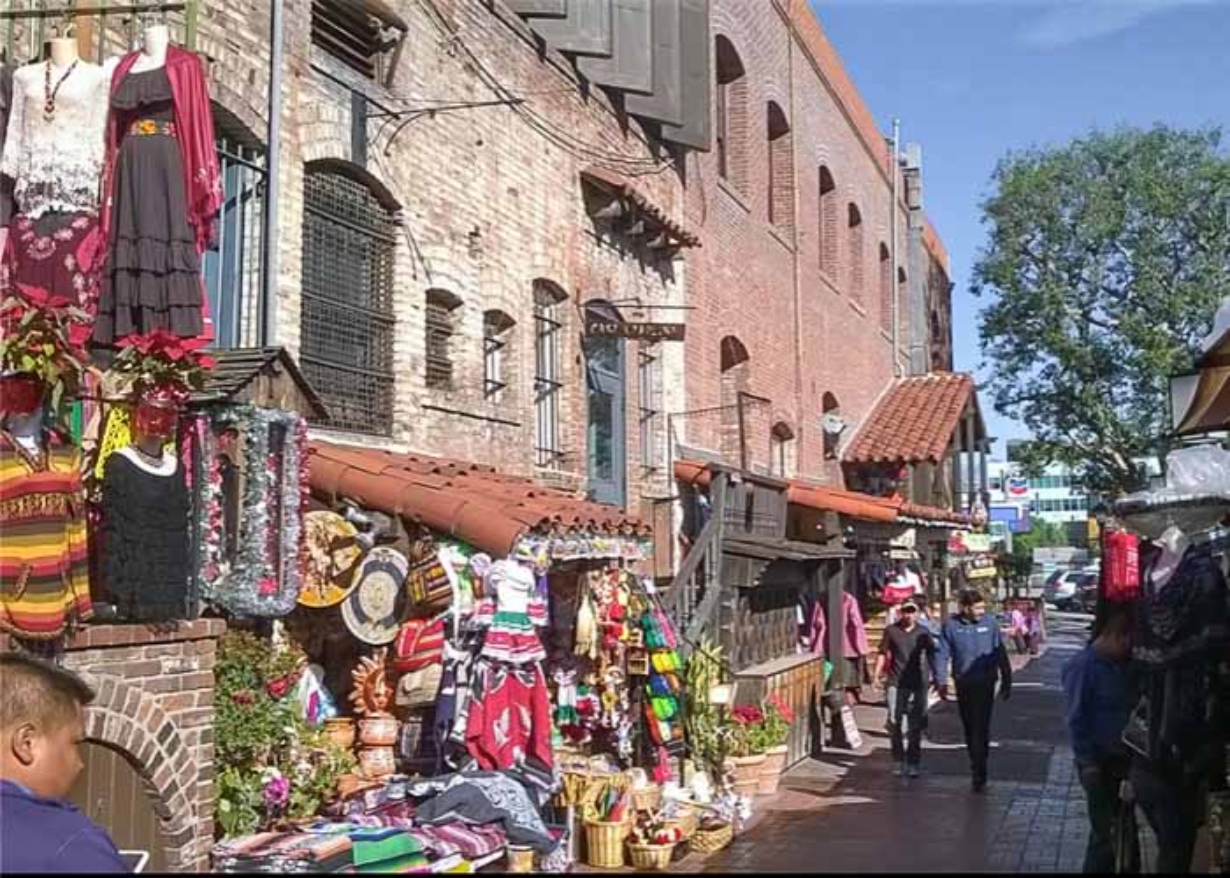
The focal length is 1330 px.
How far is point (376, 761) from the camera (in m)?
8.30
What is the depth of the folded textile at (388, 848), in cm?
666.4
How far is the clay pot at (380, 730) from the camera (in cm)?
832.0
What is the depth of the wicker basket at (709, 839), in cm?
929.7
